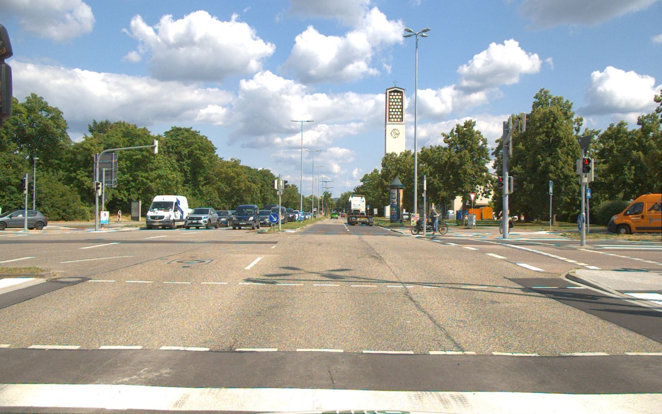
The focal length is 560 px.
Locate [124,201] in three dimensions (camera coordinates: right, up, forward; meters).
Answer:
(-29.73, 0.31, 77.99)

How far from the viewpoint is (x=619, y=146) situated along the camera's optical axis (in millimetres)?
51208

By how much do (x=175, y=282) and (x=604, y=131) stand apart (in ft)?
192

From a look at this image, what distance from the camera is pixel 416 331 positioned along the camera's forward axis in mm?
6744

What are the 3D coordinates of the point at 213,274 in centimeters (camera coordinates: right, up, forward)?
(-260, -142, 1179)

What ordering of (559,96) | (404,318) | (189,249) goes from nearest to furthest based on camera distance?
1. (404,318)
2. (189,249)
3. (559,96)

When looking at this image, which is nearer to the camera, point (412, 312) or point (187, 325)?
point (187, 325)

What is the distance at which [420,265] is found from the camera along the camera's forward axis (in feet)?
46.1

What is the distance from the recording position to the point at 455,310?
812 cm

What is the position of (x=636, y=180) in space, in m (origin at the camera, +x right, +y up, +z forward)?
(27.24, 2.00, 50.60)

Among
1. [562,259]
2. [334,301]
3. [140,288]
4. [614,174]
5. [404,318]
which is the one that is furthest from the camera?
[614,174]

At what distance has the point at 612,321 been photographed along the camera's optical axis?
295 inches

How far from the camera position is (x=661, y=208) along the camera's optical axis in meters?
32.3

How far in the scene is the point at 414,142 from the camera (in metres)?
41.4

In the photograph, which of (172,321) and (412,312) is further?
(412,312)

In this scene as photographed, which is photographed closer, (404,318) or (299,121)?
(404,318)

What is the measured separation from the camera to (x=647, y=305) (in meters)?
8.60

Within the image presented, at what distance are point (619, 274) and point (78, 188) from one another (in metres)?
61.4

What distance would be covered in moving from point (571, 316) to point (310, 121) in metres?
51.4

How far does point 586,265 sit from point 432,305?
7.32m

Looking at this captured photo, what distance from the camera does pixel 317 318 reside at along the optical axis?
7487mm

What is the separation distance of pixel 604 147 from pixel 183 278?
191ft

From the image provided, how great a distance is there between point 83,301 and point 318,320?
11.9ft
